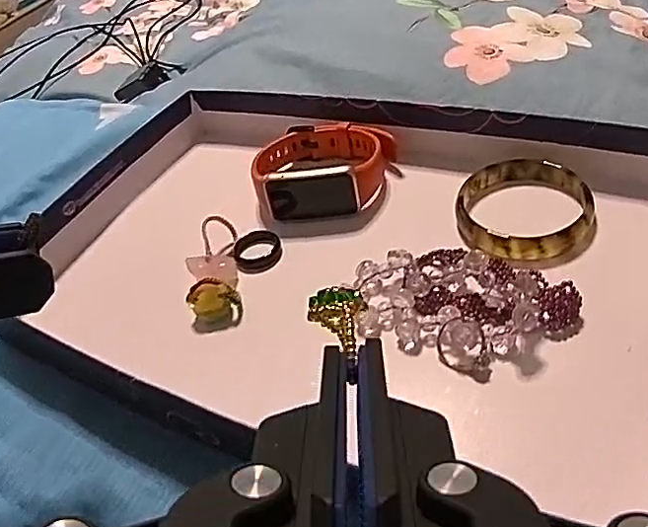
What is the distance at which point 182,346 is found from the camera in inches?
9.55

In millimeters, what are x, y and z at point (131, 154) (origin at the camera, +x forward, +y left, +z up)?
(330, 110, 61)

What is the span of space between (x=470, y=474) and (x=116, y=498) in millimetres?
156

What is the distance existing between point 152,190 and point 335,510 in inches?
11.24

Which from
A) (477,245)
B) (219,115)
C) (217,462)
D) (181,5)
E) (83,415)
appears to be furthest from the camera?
(181,5)

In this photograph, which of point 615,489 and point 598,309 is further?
point 598,309

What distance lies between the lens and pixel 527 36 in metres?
0.506

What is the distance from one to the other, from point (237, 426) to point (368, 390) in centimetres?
8.1

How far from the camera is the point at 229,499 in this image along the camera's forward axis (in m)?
0.078

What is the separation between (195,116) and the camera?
0.364 m

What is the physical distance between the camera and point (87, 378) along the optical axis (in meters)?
0.224

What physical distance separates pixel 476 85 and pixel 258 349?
1.098ft

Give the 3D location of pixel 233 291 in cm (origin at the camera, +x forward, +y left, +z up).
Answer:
(25.0, 3.8, -1.2)

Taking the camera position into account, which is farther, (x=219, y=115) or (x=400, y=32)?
(x=400, y=32)

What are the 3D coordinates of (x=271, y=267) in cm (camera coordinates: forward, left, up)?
(26.7, 2.3, -0.2)

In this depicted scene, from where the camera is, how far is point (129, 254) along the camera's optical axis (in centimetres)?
29.8

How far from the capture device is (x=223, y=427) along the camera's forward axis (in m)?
0.182

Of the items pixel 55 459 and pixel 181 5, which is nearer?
pixel 55 459

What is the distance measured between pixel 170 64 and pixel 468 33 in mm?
426

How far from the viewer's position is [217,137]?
1.188 feet

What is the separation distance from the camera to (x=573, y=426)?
0.589ft

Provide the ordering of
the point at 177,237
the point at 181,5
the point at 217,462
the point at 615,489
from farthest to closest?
the point at 181,5
the point at 177,237
the point at 217,462
the point at 615,489

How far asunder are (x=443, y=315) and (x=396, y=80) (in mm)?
332
